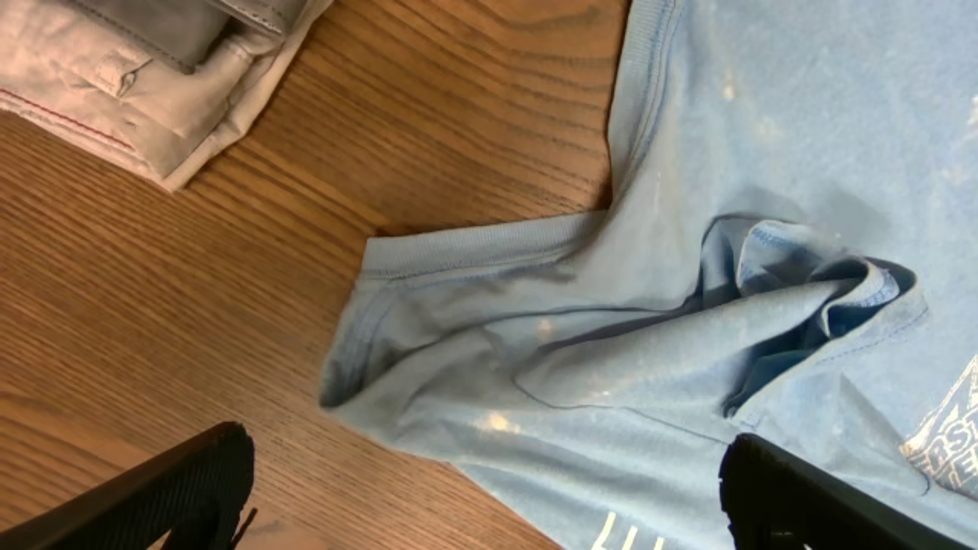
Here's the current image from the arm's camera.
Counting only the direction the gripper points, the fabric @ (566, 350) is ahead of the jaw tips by 112 mm.
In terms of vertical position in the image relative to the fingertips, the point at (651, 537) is further down.
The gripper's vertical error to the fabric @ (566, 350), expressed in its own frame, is 54 mm down.
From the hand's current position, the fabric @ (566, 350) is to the right.
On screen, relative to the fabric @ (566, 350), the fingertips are lower.
